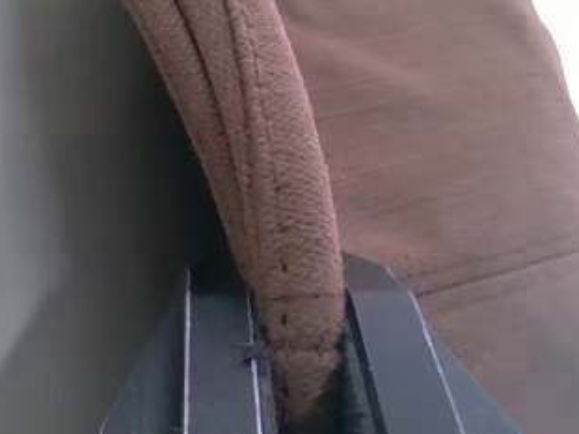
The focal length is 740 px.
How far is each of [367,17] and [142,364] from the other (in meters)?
0.09

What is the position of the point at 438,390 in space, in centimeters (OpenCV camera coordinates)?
(1.3, 1.6, 6.9)

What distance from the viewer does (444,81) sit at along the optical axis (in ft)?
0.47

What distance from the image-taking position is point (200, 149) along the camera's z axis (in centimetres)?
7.9

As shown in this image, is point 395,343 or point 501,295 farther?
point 501,295

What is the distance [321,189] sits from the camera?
0.258 ft

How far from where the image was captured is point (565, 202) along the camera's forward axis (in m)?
0.15

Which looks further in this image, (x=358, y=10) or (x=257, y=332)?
(x=358, y=10)

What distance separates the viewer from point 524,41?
175 mm

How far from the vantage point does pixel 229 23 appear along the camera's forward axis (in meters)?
0.08

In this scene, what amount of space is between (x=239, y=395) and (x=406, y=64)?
0.09 meters

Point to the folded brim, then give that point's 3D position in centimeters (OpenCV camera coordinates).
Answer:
[291, 282], at (0.0, 0.6, 7.3)

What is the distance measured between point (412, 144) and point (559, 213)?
0.04 meters

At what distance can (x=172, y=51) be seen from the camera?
80 mm

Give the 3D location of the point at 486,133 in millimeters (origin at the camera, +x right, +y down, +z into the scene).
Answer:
(36, -16, 146)

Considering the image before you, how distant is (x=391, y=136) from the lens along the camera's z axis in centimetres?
12.7

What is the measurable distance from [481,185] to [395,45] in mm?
30
